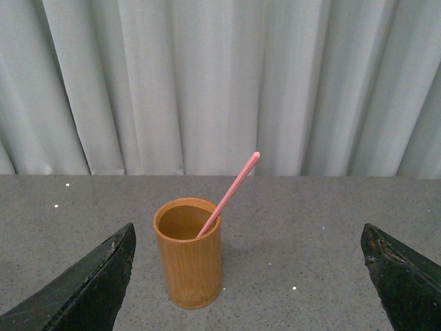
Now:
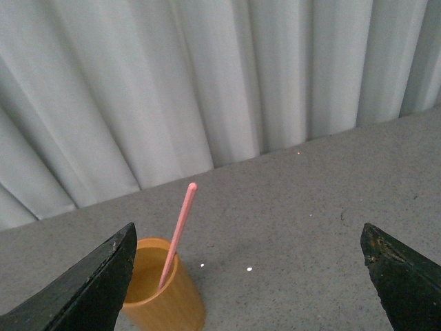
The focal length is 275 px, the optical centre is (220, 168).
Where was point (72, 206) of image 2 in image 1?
[122, 171]
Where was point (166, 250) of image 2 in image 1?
[209, 212]
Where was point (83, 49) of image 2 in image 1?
[181, 40]
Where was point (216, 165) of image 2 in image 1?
[256, 173]
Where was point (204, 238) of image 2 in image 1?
[233, 228]
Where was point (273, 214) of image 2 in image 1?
[302, 225]
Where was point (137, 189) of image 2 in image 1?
[181, 174]
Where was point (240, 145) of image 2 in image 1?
[284, 161]
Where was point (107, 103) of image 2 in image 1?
[183, 90]
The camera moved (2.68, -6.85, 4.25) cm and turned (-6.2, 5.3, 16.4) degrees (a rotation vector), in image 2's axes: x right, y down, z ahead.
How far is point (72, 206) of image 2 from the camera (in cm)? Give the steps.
Same point in image 1: (122, 171)
Lens distortion: small
Without the rotation = (122, 171) rotated by (6.2, -5.3, -16.4) degrees = (93, 173)
Parallax in y = 173 - 206 = -33 px
Pixels from centre = 173 - 168 = 5 px
Depth = (focal length * move down - pixels from centre * move ahead) / parallax = (275 * (-6.85) - 5 * 4.25) / (-33) = (-1883.75 - 21.25) / (-33) = -1905 / (-33) = 57.7 cm
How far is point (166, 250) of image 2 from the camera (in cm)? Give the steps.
Same point in image 1: (209, 212)
Lens distortion: small
Without the rotation = (209, 212) rotated by (6.2, -5.3, -16.4) degrees = (193, 187)
Parallax in y = 187 - 250 = -63 px
Pixels from centre = 187 - 168 = 19 px
Depth = (focal length * move down - pixels from centre * move ahead) / parallax = (275 * (-6.85) - 19 * 4.25) / (-63) = (-1883.75 - 80.75) / (-63) = -1964.5 / (-63) = 31.2 cm
